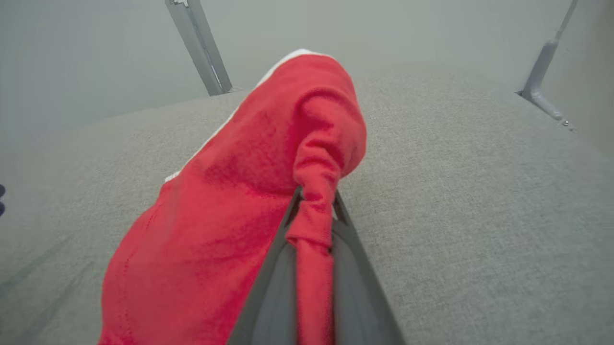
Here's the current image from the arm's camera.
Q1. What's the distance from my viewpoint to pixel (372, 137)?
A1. about 24.7 cm

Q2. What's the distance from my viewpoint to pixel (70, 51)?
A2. about 56.6 cm

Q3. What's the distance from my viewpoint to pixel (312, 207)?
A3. about 7.9 cm

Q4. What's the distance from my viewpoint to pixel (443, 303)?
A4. about 14.1 cm

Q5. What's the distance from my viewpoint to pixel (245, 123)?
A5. about 11.1 cm

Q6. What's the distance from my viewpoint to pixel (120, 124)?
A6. about 35.6 cm

